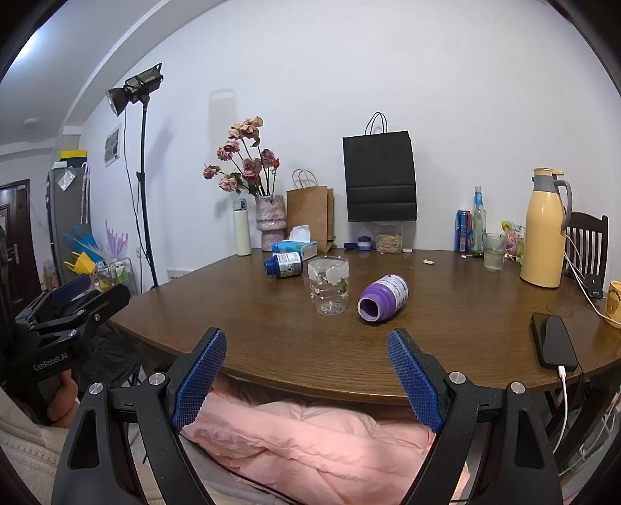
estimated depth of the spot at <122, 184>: 147.9 cm
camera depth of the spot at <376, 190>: 78.5 cm
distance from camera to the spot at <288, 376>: 26.6 cm
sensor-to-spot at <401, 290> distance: 37.7 cm
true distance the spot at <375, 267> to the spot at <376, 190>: 28.7 cm
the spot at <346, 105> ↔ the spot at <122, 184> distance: 183.4 cm
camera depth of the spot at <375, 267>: 68.6 cm
